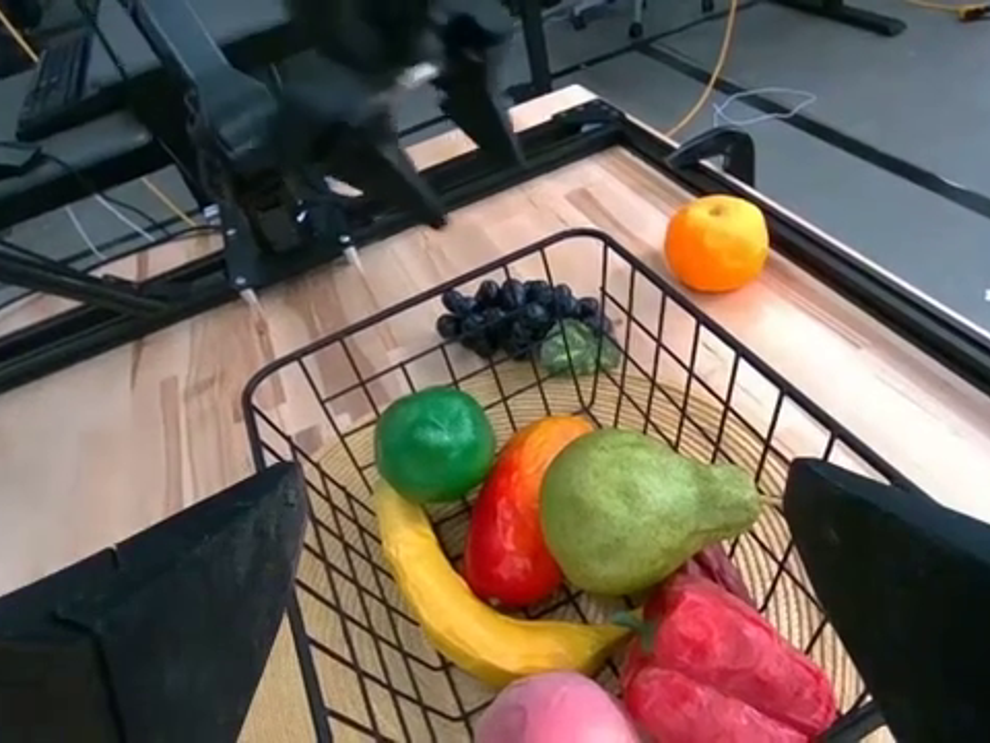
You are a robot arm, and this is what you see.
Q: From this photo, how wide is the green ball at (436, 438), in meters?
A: Around 0.066 meters.
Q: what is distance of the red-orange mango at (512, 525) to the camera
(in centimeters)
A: Around 34.4 centimeters.
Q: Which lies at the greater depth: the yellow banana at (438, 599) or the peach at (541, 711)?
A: The yellow banana.
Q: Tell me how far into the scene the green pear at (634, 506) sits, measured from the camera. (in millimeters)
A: Around 291 millimeters.
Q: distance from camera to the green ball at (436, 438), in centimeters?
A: Around 35.2 centimeters.
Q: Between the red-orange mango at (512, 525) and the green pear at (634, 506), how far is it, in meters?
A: Around 0.077 meters.
